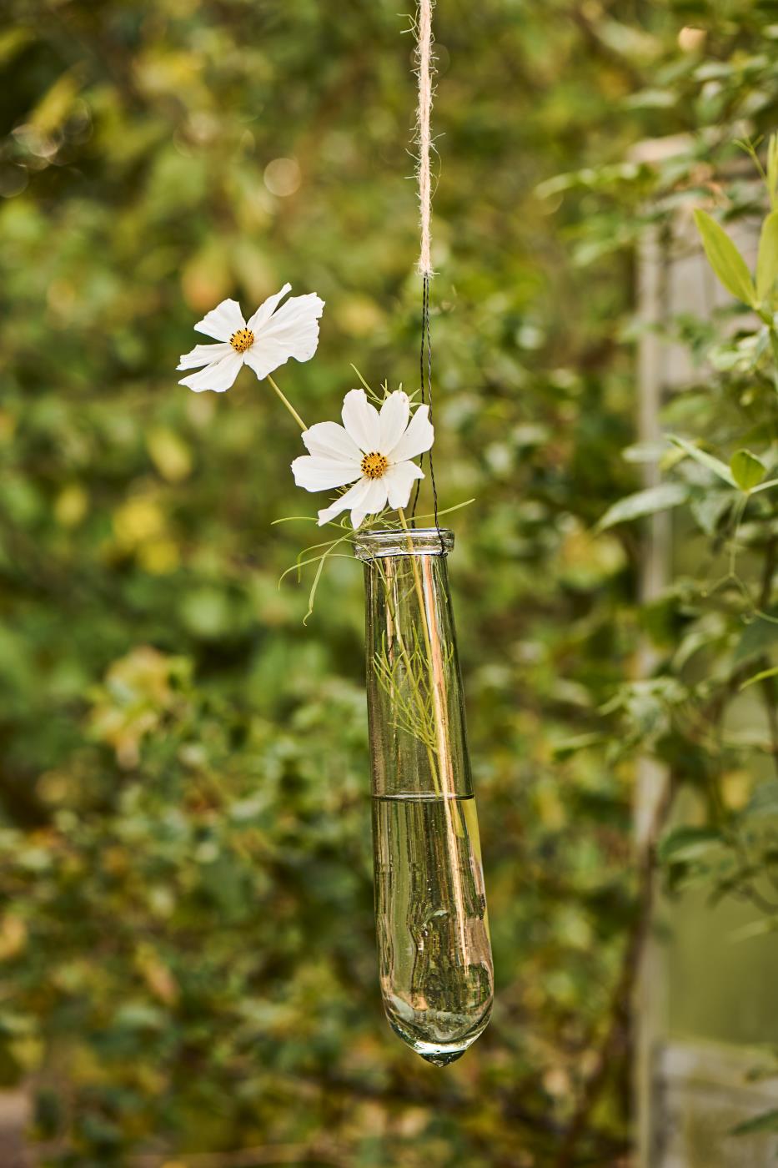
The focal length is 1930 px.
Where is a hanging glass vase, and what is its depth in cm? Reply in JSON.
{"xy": [422, 803], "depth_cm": 78.4}
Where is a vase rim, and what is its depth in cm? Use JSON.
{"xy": [404, 542], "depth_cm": 79.7}
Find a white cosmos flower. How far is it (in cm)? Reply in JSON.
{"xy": [366, 455], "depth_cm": 77.8}
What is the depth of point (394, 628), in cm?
79.2
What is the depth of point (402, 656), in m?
0.788
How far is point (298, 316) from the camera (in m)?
0.791
